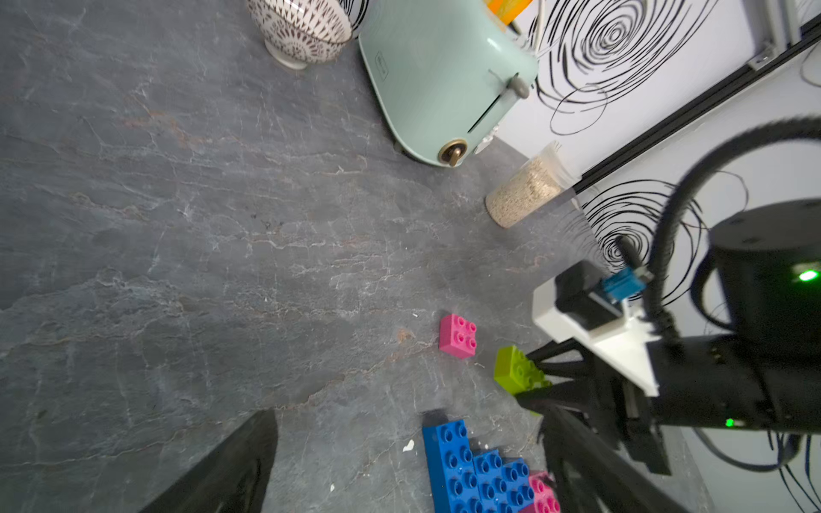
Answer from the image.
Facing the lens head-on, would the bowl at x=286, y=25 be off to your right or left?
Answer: right
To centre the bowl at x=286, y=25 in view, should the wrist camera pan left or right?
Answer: left
